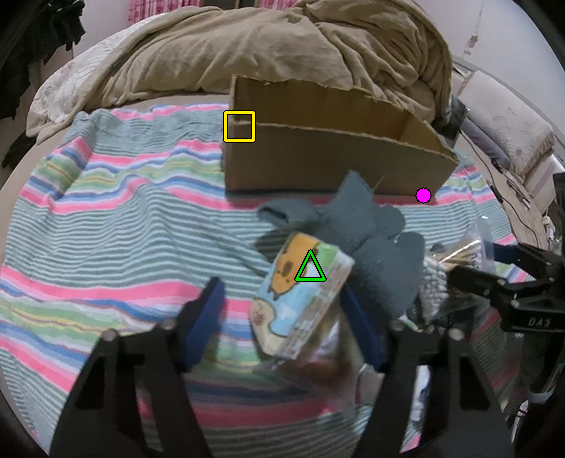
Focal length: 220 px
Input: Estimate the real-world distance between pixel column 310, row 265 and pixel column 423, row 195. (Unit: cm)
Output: Approximately 21.3 centimeters.
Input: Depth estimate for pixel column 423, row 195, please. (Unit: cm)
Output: It's 22.6 centimeters away.
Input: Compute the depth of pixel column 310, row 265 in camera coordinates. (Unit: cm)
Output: Its depth is about 10.1 centimeters.
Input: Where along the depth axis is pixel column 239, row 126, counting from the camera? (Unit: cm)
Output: It's 12.7 centimeters away.
